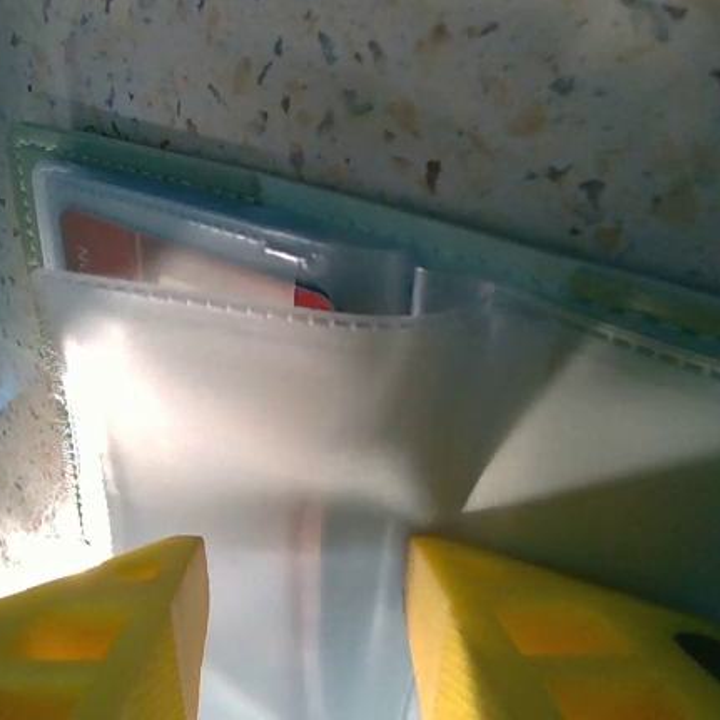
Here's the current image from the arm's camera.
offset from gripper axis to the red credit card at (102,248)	Left by 0.032 m, then up by 0.037 m
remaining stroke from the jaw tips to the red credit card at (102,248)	0.030 m
